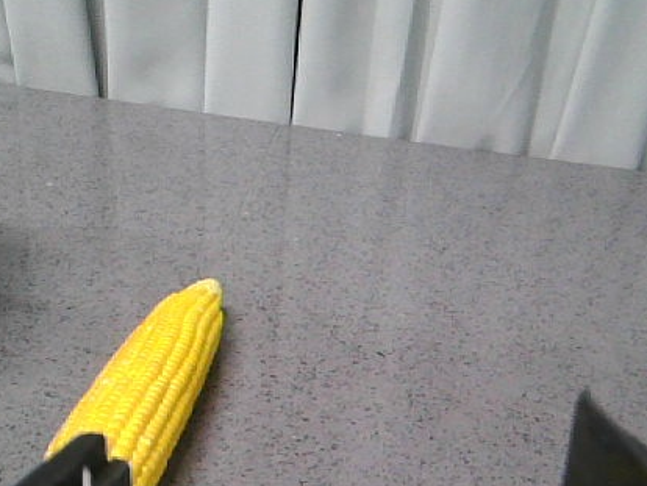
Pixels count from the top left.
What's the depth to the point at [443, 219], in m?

About 0.649 meters

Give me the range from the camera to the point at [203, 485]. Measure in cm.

About 37.8 centimeters

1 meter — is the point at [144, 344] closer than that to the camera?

Yes

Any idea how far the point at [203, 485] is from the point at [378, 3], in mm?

About 503 millimeters

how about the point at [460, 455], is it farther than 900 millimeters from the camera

No

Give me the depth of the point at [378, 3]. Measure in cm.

About 72.9 centimeters

